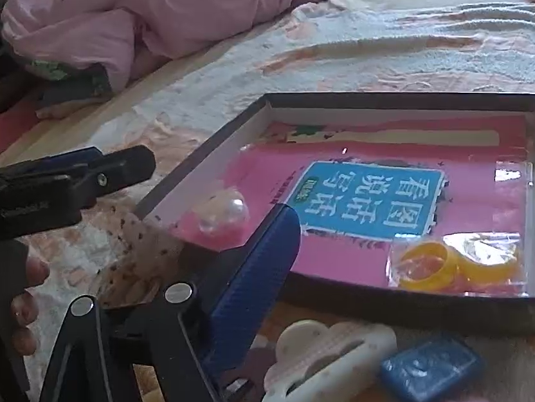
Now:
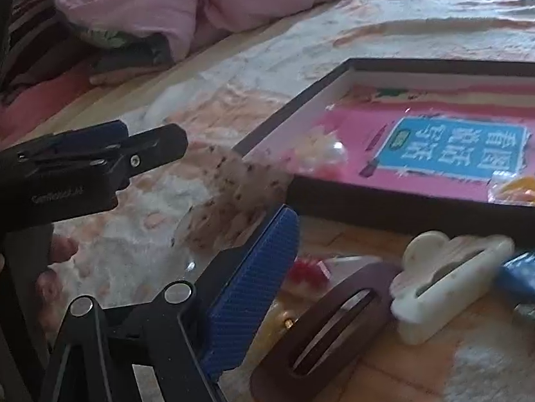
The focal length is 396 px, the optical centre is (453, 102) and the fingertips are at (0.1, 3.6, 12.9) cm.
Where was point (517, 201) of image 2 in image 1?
[414, 275]
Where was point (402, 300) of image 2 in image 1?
[272, 397]
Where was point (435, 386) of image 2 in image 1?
out of view
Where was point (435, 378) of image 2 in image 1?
out of view
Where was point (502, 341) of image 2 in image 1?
out of view
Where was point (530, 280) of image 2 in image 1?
[408, 385]
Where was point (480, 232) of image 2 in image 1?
[364, 317]
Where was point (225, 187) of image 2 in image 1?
[126, 251]
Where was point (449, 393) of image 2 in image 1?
out of view
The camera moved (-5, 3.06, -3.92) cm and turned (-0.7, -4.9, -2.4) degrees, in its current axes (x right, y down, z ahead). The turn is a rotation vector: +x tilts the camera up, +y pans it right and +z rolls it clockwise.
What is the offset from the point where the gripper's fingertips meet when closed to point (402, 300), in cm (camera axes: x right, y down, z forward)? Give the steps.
Same point in image 1: (272, 397)
Lens distortion: too large to triangulate
Depth ≈ 17.2 cm
Right of the camera ≈ -2.5 cm
Down from the camera ≈ 9.5 cm
Offset = (right, down, depth) - fingertips = (-2.5, 9.5, 17.2) - (0.1, 3.6, 12.9) = (-2.6, 5.9, 4.3) cm
Is that point where the fingertips would close? no
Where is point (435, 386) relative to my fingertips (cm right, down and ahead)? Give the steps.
Same point in image 1: out of view, so can't triangulate
Depth ≈ 14.8 cm
Right of the camera ≈ -0.9 cm
Down from the camera ≈ 13.1 cm
Offset = (right, down, depth) - fingertips = (-0.9, 13.1, 14.8) - (0.1, 3.6, 12.9) = (-1.0, 9.5, 1.9) cm
Is that point where the fingertips would close? no
